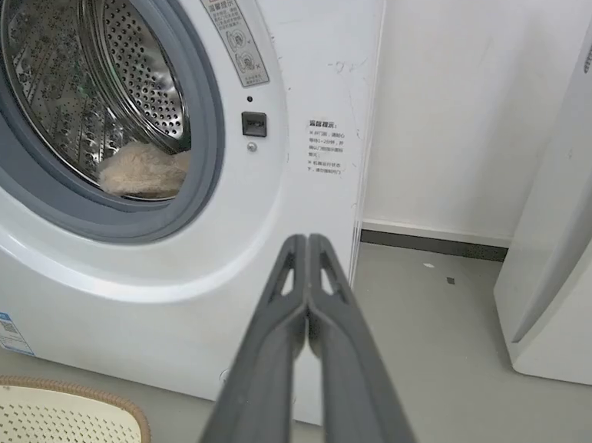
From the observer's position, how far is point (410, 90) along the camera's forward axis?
768 mm

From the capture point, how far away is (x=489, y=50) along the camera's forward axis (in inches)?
27.42

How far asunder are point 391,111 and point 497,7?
0.846 feet

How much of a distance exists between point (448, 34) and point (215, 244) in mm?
598

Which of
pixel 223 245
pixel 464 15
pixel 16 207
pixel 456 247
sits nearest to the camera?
pixel 223 245

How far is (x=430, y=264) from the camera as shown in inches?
36.15

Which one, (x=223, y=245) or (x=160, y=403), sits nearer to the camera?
(x=223, y=245)

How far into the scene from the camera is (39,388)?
1.590 ft

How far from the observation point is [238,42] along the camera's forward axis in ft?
1.008

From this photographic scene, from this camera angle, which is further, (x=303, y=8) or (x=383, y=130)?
(x=383, y=130)

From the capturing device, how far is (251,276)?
41.6 cm

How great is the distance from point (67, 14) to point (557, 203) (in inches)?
33.59

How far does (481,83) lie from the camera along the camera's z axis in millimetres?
728

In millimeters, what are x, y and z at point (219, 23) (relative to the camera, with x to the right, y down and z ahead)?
(-61, -160, 303)

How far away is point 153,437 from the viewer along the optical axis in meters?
0.569

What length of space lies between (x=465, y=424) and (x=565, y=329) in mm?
215

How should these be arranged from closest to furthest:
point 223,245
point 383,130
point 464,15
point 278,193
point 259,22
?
1. point 259,22
2. point 278,193
3. point 223,245
4. point 464,15
5. point 383,130

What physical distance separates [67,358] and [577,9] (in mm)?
1063

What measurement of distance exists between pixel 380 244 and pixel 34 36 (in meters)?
0.831

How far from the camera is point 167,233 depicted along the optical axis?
439 millimetres

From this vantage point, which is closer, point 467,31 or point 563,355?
point 563,355

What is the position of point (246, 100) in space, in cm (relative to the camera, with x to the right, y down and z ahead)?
(-4.4, -10.7, 33.2)

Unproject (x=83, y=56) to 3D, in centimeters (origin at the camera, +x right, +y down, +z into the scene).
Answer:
(-37.8, -29.5, 66.8)
